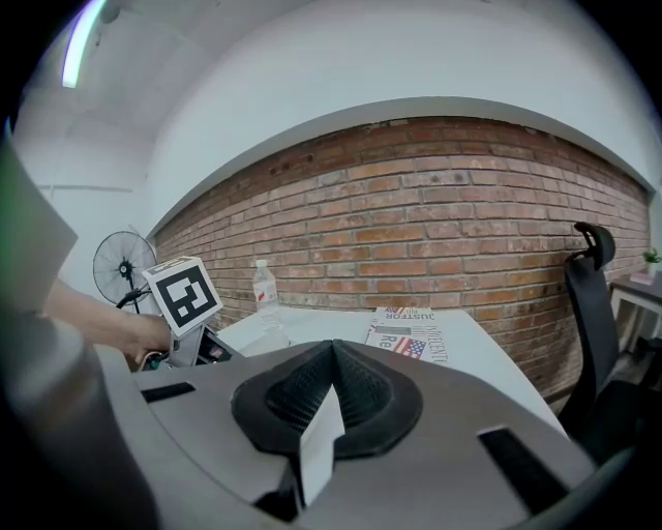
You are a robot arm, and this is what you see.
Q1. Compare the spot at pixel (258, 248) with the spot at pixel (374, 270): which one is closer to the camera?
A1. spot at pixel (374, 270)

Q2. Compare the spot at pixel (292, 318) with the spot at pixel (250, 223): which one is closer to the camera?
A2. spot at pixel (292, 318)

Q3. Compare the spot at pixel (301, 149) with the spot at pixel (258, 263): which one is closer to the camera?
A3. spot at pixel (258, 263)

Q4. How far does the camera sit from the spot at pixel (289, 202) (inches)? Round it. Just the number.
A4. 25

